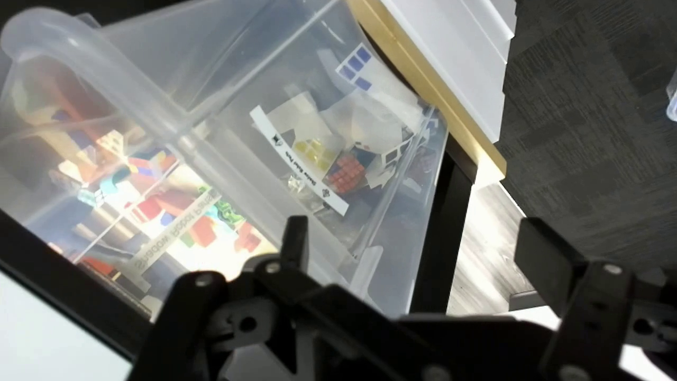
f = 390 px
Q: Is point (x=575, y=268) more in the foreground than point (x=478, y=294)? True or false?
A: true
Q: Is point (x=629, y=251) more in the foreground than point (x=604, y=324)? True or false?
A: false
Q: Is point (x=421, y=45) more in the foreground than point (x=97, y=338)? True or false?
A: false
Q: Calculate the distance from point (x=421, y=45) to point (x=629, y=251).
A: about 1473 mm
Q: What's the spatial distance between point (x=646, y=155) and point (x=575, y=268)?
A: about 1469 mm
